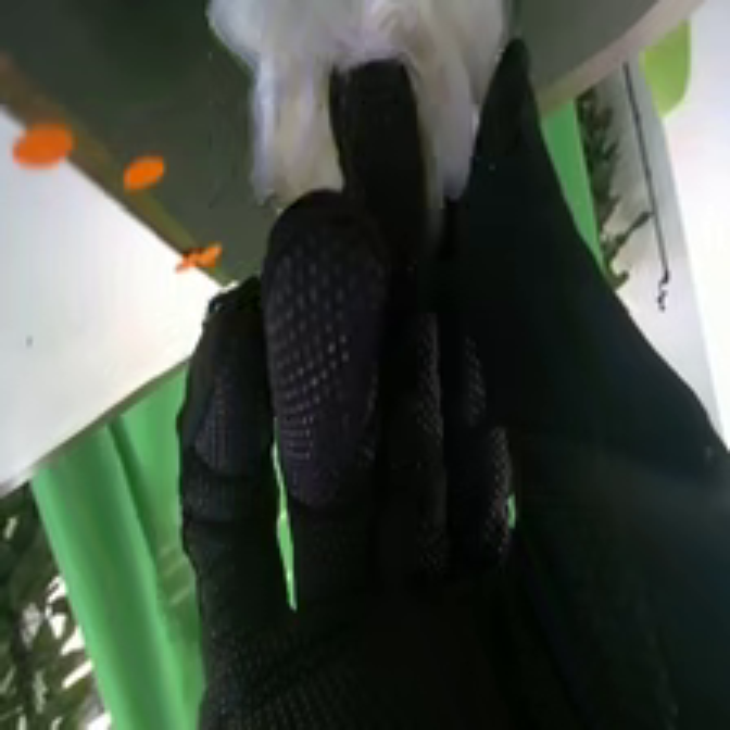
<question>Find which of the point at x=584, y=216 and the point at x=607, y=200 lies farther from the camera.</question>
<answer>The point at x=607, y=200</answer>
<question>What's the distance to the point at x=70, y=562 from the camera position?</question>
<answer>3.8 feet</answer>
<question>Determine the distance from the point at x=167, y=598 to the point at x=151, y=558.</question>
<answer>0.3 feet</answer>
